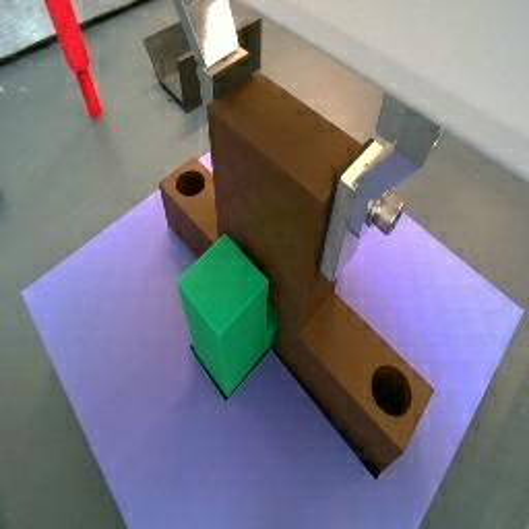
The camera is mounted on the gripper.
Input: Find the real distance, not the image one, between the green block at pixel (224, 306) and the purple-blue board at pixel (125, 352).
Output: 82 millimeters
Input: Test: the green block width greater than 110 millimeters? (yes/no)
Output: no
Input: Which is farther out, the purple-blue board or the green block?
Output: the purple-blue board
